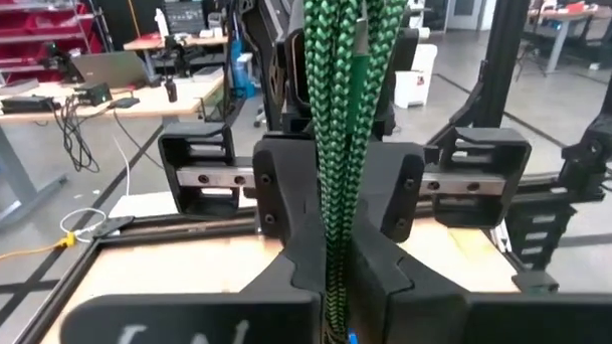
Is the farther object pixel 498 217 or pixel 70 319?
pixel 498 217

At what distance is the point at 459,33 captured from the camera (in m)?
5.174

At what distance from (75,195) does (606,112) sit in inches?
119.73

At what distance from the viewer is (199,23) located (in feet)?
14.338

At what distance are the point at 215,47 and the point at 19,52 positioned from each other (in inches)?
101.17

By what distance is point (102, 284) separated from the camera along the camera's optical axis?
1.793 ft

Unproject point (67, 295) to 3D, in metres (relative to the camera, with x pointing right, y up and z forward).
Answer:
(-0.387, -0.200, 0.521)

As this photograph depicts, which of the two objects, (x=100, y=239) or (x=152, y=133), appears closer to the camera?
(x=100, y=239)

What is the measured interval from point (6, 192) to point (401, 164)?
3.408m

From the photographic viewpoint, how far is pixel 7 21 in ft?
13.262

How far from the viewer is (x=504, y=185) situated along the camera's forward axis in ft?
0.542

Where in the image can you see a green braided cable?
(335, 111)

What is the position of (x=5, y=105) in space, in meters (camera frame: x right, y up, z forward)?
(-1.578, 0.351, 1.690)

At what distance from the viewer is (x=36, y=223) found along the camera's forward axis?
221.5 centimetres

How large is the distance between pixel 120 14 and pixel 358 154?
540.1 centimetres

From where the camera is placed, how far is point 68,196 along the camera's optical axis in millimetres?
2498

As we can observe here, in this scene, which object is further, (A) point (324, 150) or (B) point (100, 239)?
(B) point (100, 239)

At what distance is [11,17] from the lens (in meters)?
4.029
